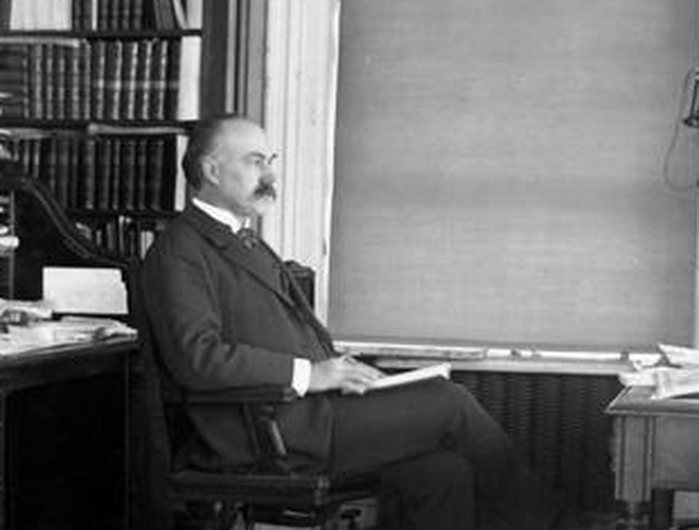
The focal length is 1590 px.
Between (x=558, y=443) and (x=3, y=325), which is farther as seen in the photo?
(x=558, y=443)

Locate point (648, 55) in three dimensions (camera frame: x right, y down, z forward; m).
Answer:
(0.89, -0.63, 4.77)

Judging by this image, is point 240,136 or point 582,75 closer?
point 240,136

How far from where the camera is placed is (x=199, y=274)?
3.69 meters

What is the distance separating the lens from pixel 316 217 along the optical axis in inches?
189

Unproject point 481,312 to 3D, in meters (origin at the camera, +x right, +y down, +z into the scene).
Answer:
(0.41, 0.15, 4.89)

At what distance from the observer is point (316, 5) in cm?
479

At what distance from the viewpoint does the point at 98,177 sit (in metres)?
4.78

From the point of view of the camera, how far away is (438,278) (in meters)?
4.93

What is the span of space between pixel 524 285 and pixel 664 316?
429mm

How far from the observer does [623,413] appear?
8.78 ft

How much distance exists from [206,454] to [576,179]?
1761mm

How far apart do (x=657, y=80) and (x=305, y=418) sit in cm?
180

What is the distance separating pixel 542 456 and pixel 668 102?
1124 millimetres

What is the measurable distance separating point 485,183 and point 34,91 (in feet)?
4.60

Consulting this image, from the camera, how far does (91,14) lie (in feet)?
15.7

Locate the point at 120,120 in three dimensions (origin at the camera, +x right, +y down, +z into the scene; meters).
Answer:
(-0.68, -0.43, 4.74)

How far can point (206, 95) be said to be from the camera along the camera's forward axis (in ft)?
15.4

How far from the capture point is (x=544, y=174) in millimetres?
4837

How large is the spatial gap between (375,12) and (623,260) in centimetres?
108

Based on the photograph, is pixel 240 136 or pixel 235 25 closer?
pixel 240 136
